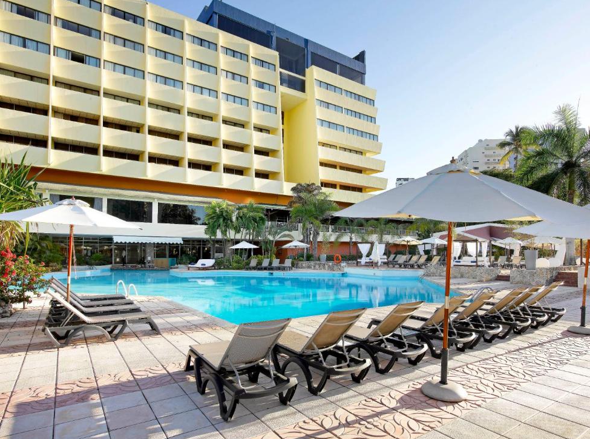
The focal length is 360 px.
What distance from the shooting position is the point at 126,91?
28.9 metres

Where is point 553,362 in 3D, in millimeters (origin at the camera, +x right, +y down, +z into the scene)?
(3631, 2006, 5001)

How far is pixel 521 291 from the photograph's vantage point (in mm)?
6813

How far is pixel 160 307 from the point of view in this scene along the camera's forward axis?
9277mm

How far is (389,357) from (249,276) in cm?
1892

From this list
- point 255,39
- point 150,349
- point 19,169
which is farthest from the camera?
point 255,39

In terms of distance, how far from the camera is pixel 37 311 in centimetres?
855

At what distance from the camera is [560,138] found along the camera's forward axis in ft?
55.0

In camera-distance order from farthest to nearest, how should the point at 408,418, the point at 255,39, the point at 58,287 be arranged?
the point at 255,39 → the point at 58,287 → the point at 408,418

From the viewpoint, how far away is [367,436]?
3.03 meters

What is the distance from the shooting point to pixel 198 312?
8.57 m

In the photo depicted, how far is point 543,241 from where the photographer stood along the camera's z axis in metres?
19.5

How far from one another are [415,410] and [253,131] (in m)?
34.2

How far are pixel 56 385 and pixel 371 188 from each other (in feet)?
141

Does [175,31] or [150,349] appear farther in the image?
[175,31]

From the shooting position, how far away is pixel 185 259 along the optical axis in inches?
1203

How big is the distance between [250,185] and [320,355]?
3099 cm

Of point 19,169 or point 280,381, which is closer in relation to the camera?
point 280,381

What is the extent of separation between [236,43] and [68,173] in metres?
19.5

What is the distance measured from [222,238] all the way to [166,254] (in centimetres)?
550

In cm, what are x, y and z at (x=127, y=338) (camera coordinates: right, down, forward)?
(-287, 203, 619)

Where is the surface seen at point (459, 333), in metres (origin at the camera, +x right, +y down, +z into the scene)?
(2.67, 1.85, 5.79)

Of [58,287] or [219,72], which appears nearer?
[58,287]
